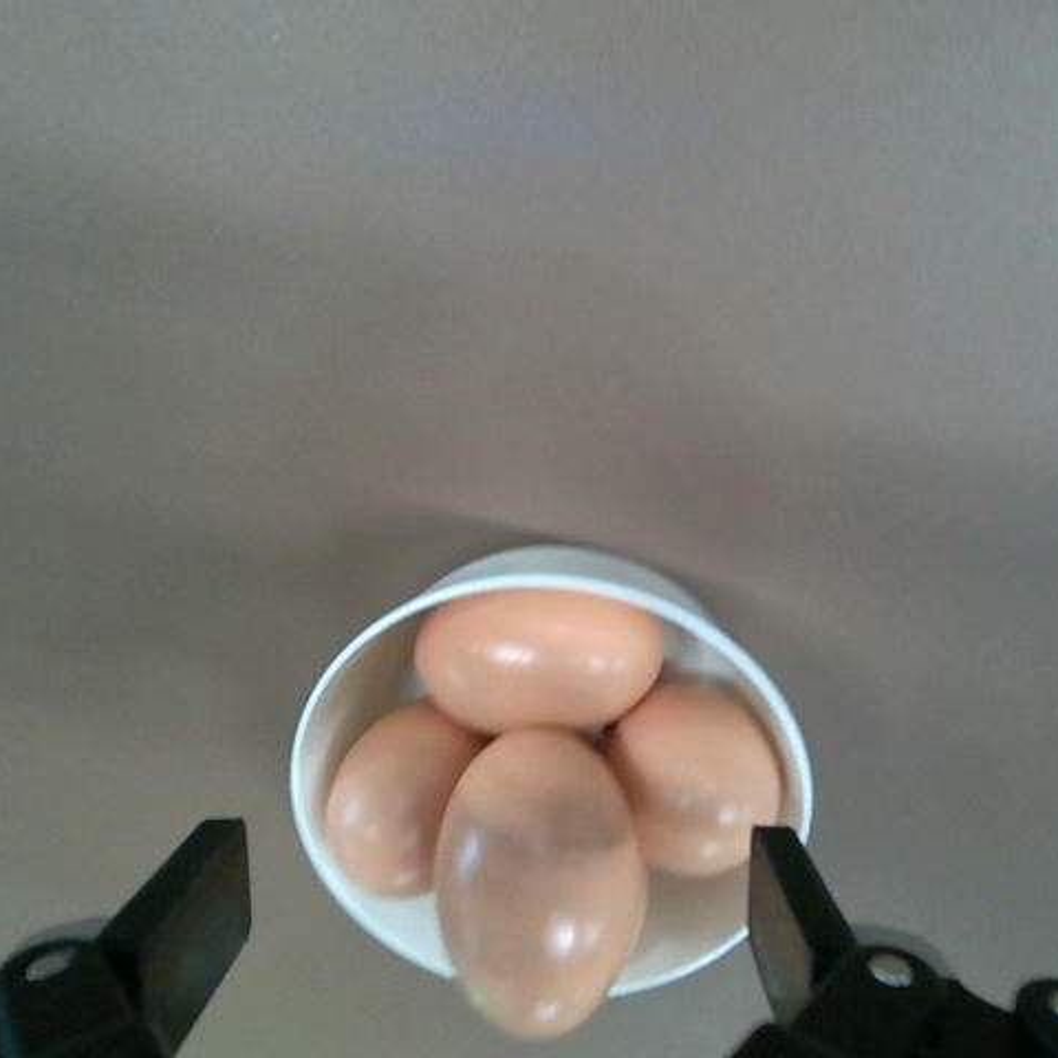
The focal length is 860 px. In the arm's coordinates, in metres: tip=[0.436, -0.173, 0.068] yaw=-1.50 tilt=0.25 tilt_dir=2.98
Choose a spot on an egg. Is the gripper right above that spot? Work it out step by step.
Egg: at (541, 871)
Spot straight below the gripper: (516, 784)
Gap right in the image ~ 0.006 m
Gap up in the image ~ -0.013 m
Image right, in the arm's axes = (cos(yaw), sin(yaw)) = (cos(-1.50), sin(-1.50)) = (0.071, -0.997)
Image up, in the arm's axes = (-sin(yaw), cos(yaw)) = (0.997, 0.071)
Move = gap right * image right + gap up * image up = 0.006 * (0.071, -0.997) + (-0.013) * (0.997, 0.071) = (-0.013, -0.007) m
Goal = tip + move = (0.436, -0.173) + (-0.013, -0.007) = (0.423, -0.180) m
Length of the move = sqrt((-0.013)**2 + (-0.007)**2) = 0.015 m
Lined up (within 0.02 m)? 0.015 < 0.02, so yes
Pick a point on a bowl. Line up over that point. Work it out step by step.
Bowl: at (697, 915)
Spot straight below the gripper: (516, 784)
Gap right in the image ~ 0.043 m
Gap up in the image ~ -0.049 m
Image right, in the arm's axes = (cos(yaw), sin(yaw)) = (cos(-1.50), sin(-1.50)) = (0.071, -0.997)
Image up, in the arm's axes = (-sin(yaw), cos(yaw)) = (0.997, 0.071)
Move = gap right * image right + gap up * image up = 0.043 * (0.071, -0.997) + (-0.049) * (0.997, 0.071) = (-0.046, -0.046) m
Goal = tip + move = (0.436, -0.173) + (-0.046, -0.046) = (0.390, -0.219) m
Length of the move = sqrt((-0.046)**2 + (-0.046)**2) = 0.065 m
Lined up before moving (within 0.02 m)? 0.065 >= 0.02, so no
